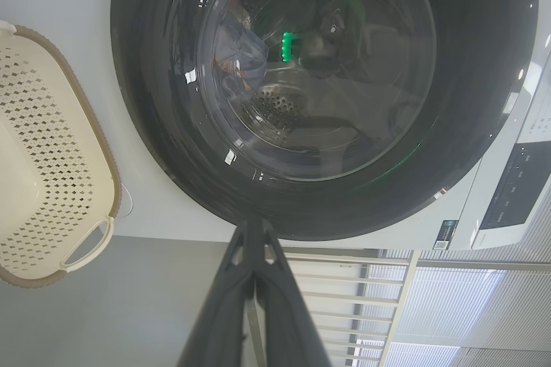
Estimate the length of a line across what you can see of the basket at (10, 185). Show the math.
Actual size ~ 29.0 cm
Endpoints: (10, 25), (10, 283)
Size in the image = 283 - 25 = 258 px
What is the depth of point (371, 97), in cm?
35.1
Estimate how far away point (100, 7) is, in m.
0.331
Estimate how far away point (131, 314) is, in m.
0.669
